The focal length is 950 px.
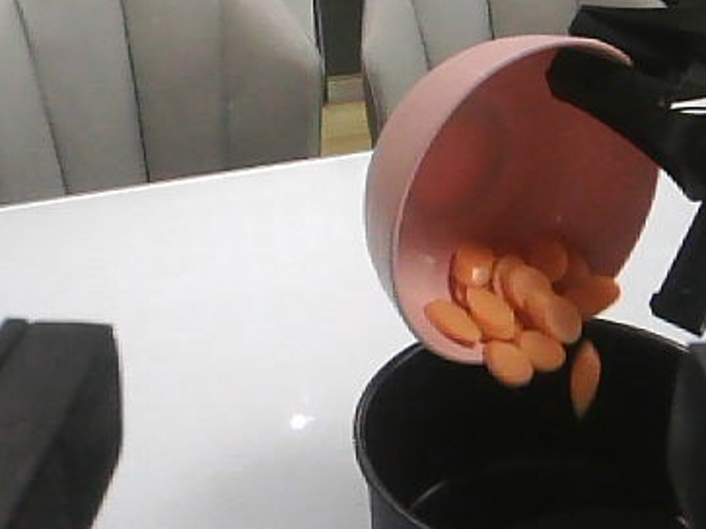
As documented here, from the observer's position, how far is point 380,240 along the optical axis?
0.336 metres

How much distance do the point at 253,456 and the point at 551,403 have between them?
0.166 meters

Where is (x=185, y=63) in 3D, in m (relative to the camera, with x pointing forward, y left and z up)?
(1.317, 0.232, 0.279)

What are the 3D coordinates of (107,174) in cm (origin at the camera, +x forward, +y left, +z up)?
(133.4, 33.8, 12.6)

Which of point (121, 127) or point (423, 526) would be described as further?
point (121, 127)

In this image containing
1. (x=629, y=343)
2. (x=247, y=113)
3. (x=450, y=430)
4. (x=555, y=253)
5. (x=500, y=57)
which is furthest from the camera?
(x=247, y=113)

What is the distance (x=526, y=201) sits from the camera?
1.318 feet

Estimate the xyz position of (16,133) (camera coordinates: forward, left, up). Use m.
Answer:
(1.225, 0.425, 0.167)

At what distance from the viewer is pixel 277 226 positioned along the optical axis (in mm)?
805

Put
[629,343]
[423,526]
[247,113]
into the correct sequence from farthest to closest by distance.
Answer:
[247,113] → [629,343] → [423,526]

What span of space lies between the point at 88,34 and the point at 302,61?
0.962 ft

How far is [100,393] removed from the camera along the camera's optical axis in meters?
0.107

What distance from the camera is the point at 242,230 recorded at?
2.629ft

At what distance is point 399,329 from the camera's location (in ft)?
2.121

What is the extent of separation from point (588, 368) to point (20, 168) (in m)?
0.993

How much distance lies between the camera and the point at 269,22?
127.5 cm

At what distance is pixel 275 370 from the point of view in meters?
0.615

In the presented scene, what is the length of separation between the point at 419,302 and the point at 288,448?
0.209 meters

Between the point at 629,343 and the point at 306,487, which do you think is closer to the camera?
the point at 629,343

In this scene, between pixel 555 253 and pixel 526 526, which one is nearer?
pixel 555 253

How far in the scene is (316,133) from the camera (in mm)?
1295

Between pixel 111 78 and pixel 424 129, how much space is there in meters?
1.079

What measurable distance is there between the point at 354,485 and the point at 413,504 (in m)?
0.041
